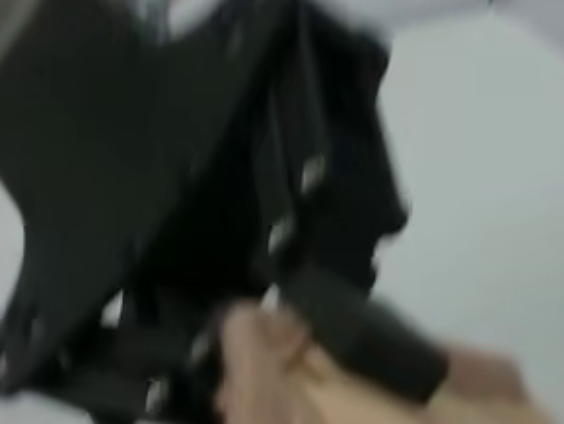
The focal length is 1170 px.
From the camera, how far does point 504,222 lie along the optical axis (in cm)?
68.1

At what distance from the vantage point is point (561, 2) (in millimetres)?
849

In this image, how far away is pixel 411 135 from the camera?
2.541 ft

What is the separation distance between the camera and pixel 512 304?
616 mm

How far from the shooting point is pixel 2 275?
0.682 meters

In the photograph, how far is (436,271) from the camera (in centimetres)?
64.7

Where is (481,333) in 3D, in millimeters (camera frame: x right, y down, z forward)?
(103, 62, 599)

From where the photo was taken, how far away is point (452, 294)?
2.063 ft

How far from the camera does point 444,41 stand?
883mm

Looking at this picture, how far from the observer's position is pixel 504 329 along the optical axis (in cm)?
60.0
